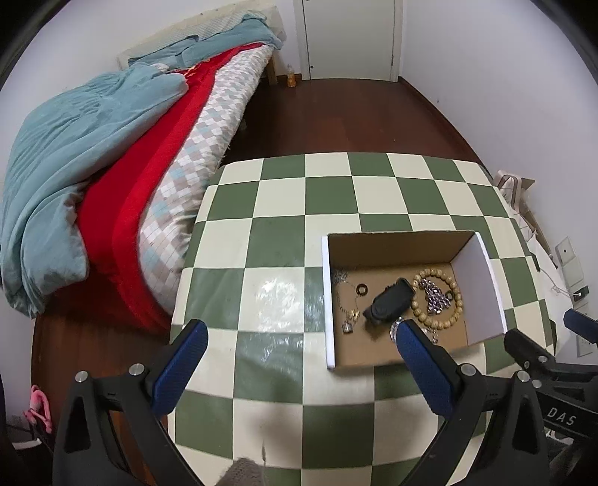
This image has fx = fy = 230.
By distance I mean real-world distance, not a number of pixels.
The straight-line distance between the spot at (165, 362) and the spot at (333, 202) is 282 millimeters.
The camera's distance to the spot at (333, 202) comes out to 310 millimeters.
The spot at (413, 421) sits 166 millimeters from the camera.
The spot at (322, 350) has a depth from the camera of 217 millimeters.
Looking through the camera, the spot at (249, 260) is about 276 millimeters away.
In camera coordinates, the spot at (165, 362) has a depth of 71 millimeters.
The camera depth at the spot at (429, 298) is 226 millimeters.
